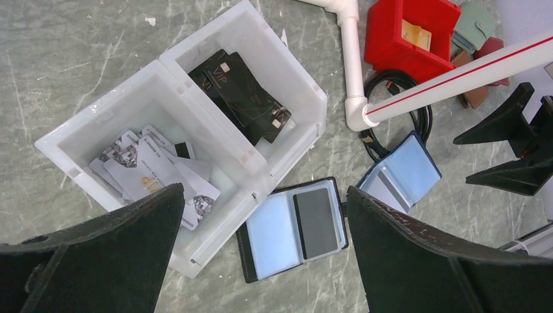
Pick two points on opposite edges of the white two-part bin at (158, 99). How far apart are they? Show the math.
True size ≈ 18.1 cm
Edge pixels: (139, 71), (271, 192)
Size in the image = √((271 − 139)² + (192 − 71)²) = 179 px
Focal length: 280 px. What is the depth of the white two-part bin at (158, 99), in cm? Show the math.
Depth = focal length × true size ÷ size in the image = 280 × 18.1 ÷ 179 = 28.3 cm
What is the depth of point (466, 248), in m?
0.071
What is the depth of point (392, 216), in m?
0.100
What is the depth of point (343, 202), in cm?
41.1
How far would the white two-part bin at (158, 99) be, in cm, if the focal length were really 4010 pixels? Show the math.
Depth = focal length × true size ÷ size in the image = 4010 × 18.1 ÷ 179 = 405.5 cm
